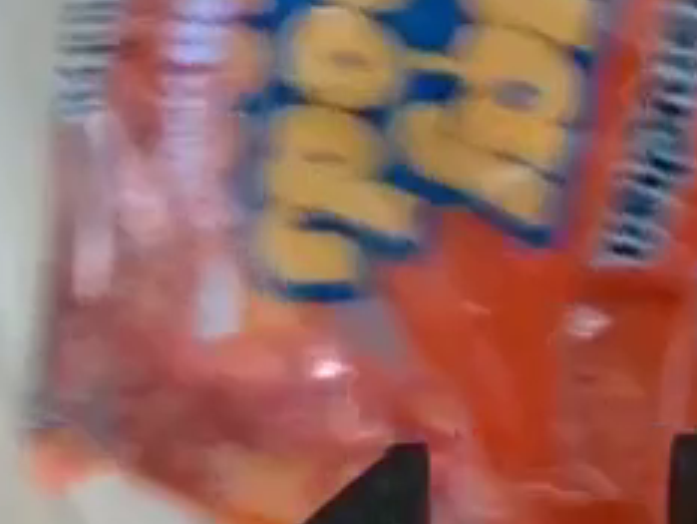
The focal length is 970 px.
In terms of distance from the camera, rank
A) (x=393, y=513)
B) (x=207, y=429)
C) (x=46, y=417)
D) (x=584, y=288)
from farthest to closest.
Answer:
(x=46, y=417) > (x=207, y=429) > (x=584, y=288) > (x=393, y=513)

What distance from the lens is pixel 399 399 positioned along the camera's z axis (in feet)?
0.386

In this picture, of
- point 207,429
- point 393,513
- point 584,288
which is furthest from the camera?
point 207,429

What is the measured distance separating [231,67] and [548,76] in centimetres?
4.1

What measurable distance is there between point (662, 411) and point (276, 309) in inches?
1.94

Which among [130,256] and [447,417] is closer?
[447,417]

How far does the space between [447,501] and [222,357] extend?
0.117 ft

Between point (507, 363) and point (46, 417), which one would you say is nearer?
point (507, 363)

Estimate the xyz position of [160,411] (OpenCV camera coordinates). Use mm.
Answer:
(-26, 21, 137)

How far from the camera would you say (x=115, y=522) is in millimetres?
197

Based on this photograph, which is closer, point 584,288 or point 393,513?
point 393,513

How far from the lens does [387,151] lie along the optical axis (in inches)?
4.66

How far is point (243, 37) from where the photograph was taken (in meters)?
0.126

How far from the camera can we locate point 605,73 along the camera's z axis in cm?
11.0

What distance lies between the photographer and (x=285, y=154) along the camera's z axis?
0.124 meters

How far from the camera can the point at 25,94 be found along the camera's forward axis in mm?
209

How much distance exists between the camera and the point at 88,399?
5.71 inches

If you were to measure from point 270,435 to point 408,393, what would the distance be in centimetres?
2.1

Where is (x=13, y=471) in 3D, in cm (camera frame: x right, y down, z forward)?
(-6.9, 4.4, 20.8)

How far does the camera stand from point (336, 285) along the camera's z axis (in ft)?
0.397

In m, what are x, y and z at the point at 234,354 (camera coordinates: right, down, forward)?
(-0.014, 0.012, 0.129)

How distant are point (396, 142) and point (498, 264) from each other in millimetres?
19
